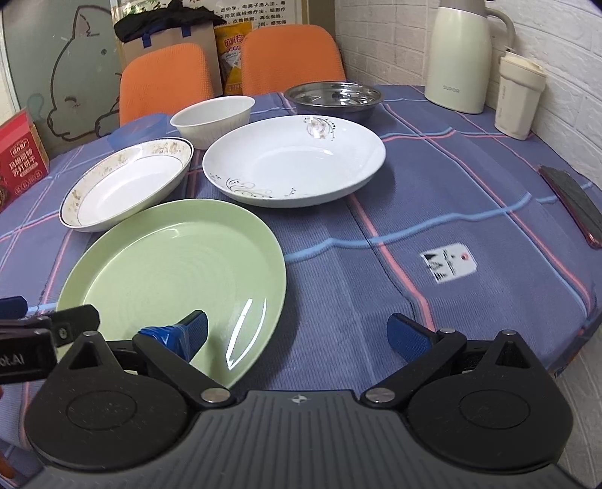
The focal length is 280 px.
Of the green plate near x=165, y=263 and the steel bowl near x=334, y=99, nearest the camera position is the green plate.
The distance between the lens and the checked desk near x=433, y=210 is 22.3cm.
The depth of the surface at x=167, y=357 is 6.9cm.
